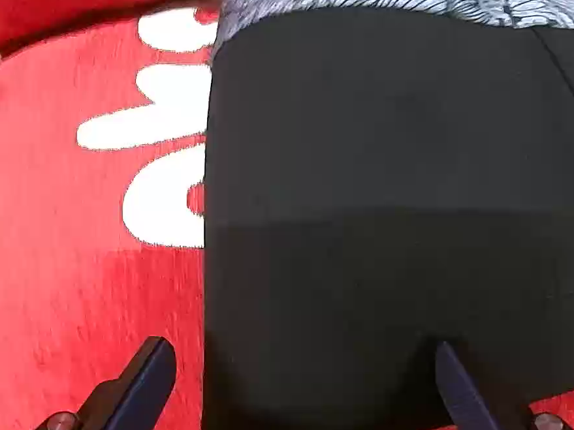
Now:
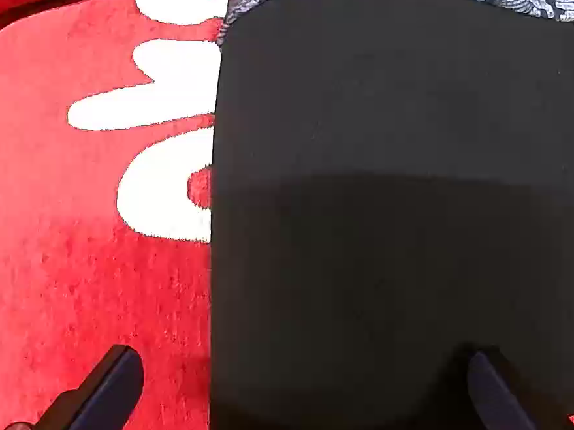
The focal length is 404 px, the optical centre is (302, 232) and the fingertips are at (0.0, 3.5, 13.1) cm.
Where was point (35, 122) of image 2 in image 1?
[45, 142]
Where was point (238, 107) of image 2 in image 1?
[224, 122]
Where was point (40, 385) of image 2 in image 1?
[48, 386]
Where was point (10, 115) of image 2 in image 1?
[21, 135]
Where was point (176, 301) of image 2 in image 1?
[177, 303]
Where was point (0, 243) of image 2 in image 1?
[13, 255]
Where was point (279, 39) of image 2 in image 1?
[260, 61]
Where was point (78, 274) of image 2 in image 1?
[87, 282]
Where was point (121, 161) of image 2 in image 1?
[126, 177]
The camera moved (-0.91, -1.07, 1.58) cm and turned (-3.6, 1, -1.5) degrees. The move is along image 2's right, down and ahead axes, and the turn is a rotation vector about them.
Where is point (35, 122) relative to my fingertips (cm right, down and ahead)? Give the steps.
In image 1: (45, 142)
Lens distortion: too large to triangulate
Depth ≈ 21.0 cm
Right of the camera ≈ -17.1 cm
Down from the camera ≈ -7.0 cm
From the fingertips = (right, down, depth) − fingertips = (-17.1, -7.0, 21.0) − (0.0, 3.5, 13.1) = (-17.1, -10.5, 7.9) cm
Is that point where the fingertips would close? no
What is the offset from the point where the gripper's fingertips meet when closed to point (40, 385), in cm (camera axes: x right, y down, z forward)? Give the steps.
In image 1: (48, 386)
Lens distortion: significant, but it mostly cancels in the depth
Corrected for the turn = (48, 386) rotated by (3.6, -1, 1.5) degrees = (40, 352)
Disparity in y = 352 − 385 = -33 px
Pixels from centre = 352 − 232 = 120 px
Depth = (focal length × move down − pixels from centre × move ahead) ÷ disparity = (404 × (-1.07) − 120 × 1.58) ÷ (-33) = (-432.28 − 189.6) ÷ (-33) = -621.88 ÷ (-33) = 18.8 cm
Right of the camera ≈ -15.5 cm
Down from the camera ≈ 9.1 cm
From the fingertips = (right, down, depth) − fingertips = (-15.5, 9.1, 18.8) − (0.0, 3.5, 13.1) = (-15.5, 5.6, 5.7) cm
Is that point where the fingertips would close? no
